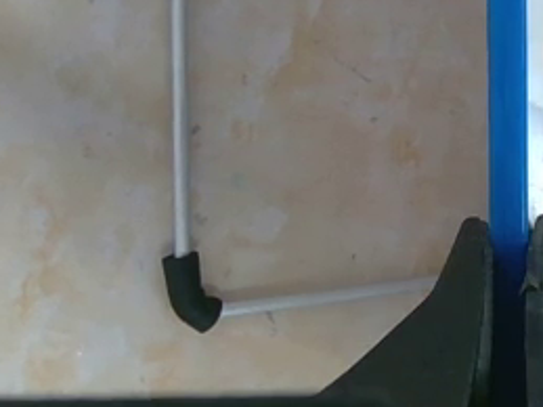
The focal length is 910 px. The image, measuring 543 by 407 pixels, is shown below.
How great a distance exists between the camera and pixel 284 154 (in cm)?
31.0

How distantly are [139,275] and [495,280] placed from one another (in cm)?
19.8

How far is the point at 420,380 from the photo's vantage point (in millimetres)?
83

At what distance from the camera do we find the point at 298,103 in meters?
0.31

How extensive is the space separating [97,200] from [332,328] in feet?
0.29

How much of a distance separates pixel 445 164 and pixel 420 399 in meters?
0.26

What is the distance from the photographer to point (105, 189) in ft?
0.97

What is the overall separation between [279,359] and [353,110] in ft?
0.28

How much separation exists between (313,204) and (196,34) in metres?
0.07

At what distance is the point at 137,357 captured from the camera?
0.30 m

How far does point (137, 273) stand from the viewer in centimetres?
30.1

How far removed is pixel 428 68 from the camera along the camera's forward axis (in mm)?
322

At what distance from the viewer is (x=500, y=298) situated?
4.08 inches

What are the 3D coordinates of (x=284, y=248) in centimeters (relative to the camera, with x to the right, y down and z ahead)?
(0.5, 1.5, 31.4)

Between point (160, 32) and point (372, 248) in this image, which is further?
point (372, 248)

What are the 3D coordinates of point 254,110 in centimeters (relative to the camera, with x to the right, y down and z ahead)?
(-0.5, -3.1, 30.6)

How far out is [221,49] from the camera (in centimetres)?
30.1

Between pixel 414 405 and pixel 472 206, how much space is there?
26.3 centimetres

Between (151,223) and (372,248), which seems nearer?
(151,223)

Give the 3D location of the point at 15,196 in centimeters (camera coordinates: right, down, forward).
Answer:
(-7.1, -0.3, 28.9)
